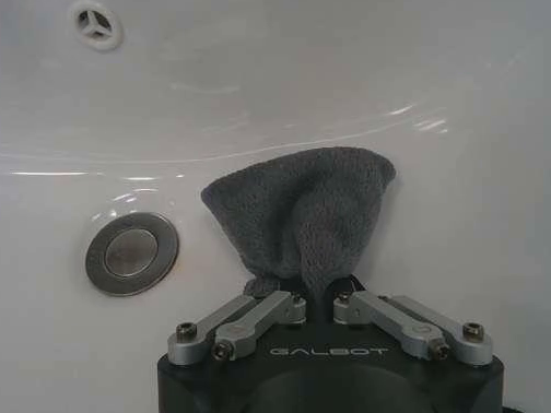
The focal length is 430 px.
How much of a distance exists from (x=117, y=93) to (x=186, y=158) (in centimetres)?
5.8

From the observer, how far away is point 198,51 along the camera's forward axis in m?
0.24

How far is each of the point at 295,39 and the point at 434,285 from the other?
0.497ft

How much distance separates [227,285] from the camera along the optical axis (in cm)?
25.7

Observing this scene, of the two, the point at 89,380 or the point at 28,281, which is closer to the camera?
the point at 89,380

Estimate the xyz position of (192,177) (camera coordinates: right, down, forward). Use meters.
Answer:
(-0.054, -0.019, 0.284)

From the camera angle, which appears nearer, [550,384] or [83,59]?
[550,384]

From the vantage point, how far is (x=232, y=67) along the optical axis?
24.2 centimetres

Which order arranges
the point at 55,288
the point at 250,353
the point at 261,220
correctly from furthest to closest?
1. the point at 55,288
2. the point at 261,220
3. the point at 250,353

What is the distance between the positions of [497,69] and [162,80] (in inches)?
7.24

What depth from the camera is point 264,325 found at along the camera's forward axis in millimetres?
135

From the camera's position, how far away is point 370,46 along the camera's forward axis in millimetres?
218

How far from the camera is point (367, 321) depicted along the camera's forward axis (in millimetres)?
145

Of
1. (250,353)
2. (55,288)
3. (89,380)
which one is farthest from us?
(55,288)

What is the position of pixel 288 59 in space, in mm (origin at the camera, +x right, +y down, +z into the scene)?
(7, -81, 232)

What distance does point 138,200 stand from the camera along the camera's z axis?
11.47 inches

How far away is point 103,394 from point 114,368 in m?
0.01

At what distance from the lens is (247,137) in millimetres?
264

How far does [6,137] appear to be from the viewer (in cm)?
29.1

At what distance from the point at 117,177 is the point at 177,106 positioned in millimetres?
69

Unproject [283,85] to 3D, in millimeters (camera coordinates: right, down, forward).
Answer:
(5, -69, 242)

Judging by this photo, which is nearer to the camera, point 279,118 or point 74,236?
point 279,118

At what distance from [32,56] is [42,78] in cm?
1.4
